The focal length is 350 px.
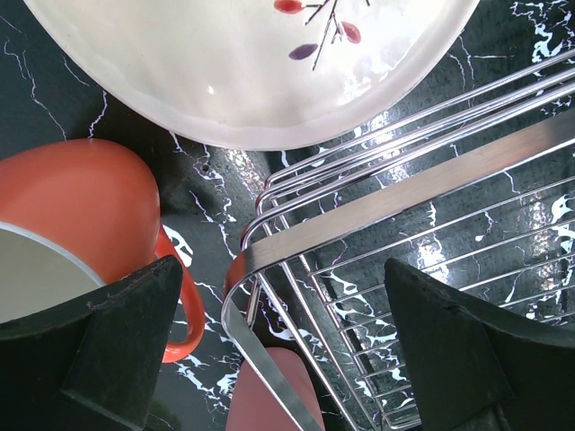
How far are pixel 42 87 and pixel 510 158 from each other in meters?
0.209

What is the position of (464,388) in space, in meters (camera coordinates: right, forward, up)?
(0.043, 0.084, -0.041)

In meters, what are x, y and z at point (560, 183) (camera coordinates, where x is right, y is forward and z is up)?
(0.176, 0.225, 0.023)

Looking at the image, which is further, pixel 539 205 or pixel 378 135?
pixel 539 205

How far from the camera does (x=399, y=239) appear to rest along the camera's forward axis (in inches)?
9.50

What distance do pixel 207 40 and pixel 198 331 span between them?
0.138 meters

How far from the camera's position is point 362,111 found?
7.16 inches

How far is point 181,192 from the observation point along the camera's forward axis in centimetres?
21.1

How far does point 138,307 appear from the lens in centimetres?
10.5

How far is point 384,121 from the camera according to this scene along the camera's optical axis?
7.77 inches

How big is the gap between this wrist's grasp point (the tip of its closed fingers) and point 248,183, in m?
0.078

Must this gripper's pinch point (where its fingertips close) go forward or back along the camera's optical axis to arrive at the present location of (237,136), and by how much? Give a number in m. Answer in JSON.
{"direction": "forward", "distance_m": 0.033}

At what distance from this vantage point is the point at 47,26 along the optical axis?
0.148 meters

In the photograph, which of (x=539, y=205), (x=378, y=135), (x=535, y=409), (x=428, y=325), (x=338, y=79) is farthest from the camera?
(x=539, y=205)

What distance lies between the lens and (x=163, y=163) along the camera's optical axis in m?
0.201

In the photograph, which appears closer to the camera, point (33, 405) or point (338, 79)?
point (33, 405)

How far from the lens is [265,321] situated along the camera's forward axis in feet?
0.897

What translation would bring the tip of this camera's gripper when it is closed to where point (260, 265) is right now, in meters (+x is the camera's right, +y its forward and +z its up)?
(-0.007, -0.040, 0.005)

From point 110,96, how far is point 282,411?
0.217m

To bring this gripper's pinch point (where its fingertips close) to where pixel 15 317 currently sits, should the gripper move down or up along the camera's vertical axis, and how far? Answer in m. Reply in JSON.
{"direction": "down", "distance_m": 0.024}

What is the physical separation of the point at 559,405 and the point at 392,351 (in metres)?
0.264

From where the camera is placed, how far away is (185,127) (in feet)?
0.579

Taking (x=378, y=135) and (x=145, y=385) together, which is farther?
(x=378, y=135)

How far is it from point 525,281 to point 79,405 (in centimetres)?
30.2

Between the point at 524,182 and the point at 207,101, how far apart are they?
7.98 inches

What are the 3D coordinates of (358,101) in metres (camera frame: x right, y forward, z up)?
(0.036, 0.181, 0.061)

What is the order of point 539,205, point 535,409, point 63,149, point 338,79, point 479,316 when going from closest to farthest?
point 535,409
point 479,316
point 63,149
point 338,79
point 539,205
